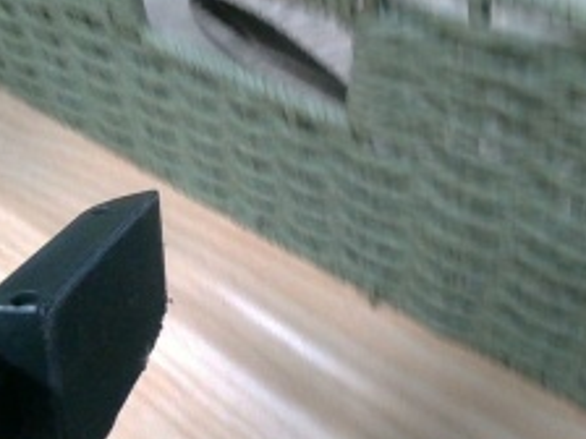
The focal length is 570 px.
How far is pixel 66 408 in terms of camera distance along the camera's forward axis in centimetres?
6.0

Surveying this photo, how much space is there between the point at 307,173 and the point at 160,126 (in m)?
0.07

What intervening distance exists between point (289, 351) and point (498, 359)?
0.07 m

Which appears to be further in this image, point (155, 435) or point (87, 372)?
point (155, 435)

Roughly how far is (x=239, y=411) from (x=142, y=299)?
110mm

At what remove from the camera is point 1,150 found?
0.26 meters

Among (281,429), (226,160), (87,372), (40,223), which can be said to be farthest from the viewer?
(40,223)

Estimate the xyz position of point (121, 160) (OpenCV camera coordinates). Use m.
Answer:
(-0.073, -0.025, 0.247)

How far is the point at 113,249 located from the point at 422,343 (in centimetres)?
13.8

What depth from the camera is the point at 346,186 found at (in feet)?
0.54

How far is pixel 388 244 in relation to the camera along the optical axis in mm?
169

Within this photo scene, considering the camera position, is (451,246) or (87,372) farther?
(451,246)

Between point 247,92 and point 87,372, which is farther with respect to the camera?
point 247,92

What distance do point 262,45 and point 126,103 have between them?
62mm

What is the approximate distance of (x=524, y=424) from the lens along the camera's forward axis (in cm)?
16.8

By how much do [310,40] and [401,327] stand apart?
114 mm

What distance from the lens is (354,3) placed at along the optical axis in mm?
121

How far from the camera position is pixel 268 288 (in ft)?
0.67

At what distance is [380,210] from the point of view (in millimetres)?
161

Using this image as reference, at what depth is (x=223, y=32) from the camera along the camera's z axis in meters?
0.25

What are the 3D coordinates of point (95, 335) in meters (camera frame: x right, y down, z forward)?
(-0.022, 0.013, 0.065)

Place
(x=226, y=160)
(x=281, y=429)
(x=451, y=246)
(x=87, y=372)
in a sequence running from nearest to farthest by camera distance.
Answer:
(x=87, y=372) < (x=451, y=246) < (x=281, y=429) < (x=226, y=160)

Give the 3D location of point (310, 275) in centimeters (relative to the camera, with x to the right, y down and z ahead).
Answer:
(0.6, 2.0, 20.5)
